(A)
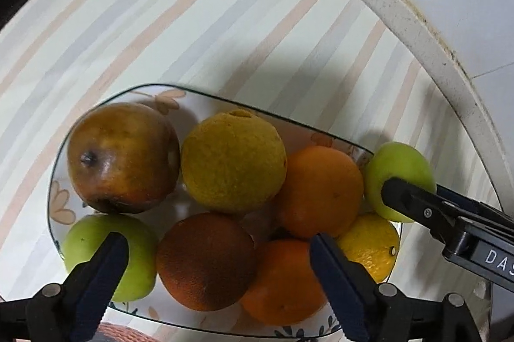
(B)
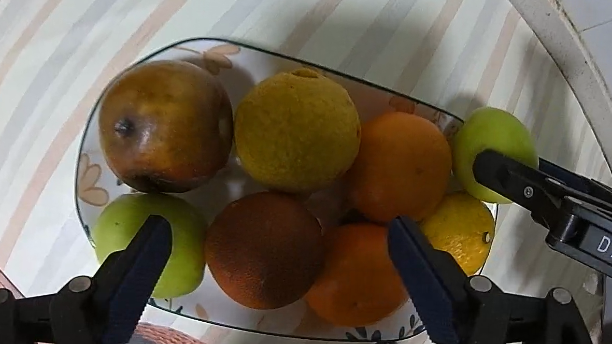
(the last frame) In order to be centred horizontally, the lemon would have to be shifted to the left.
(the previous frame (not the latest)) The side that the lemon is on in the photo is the right.
